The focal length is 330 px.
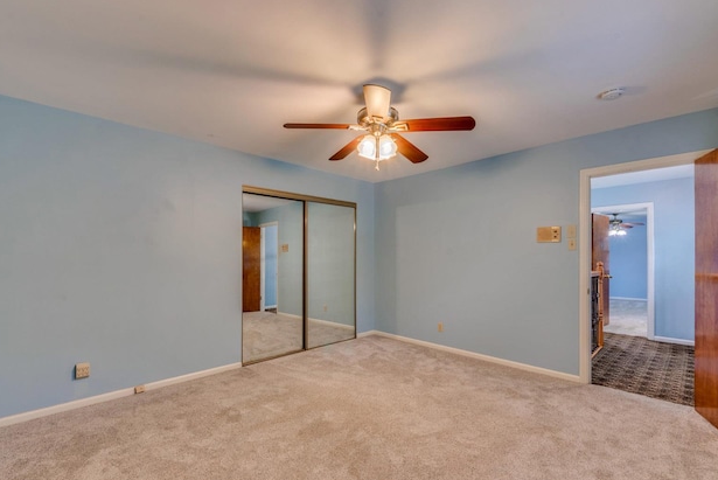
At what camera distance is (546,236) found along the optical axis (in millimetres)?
3481

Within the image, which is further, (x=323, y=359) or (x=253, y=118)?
(x=323, y=359)

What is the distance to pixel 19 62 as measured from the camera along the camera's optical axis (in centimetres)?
207

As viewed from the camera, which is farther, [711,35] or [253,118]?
[253,118]

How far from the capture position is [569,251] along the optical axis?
333 centimetres

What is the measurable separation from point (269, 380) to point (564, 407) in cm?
264

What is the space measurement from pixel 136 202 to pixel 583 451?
13.0 feet

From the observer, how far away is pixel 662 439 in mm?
2189

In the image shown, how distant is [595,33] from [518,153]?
6.65 feet

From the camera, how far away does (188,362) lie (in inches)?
131

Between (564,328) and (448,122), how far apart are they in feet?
8.31

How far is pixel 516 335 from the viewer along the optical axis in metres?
3.66

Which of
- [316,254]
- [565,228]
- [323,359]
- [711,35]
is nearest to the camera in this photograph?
[711,35]

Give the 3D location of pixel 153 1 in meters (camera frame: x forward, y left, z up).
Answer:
(1.57, 0.95, 1.11)

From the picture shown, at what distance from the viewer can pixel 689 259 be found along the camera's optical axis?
15.4 ft

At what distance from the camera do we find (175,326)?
3271 mm

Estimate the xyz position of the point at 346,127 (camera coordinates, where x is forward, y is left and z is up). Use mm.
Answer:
(2335, 89, 783)

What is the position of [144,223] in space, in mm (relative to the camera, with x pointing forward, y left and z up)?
(3117, 1991, 151)

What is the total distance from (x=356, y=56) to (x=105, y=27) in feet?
4.32

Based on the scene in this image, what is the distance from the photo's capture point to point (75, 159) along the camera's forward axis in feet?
9.14

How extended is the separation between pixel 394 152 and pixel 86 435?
9.67ft

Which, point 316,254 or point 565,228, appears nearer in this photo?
point 565,228

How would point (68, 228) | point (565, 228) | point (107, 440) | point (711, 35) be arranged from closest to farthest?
point (711, 35)
point (107, 440)
point (68, 228)
point (565, 228)
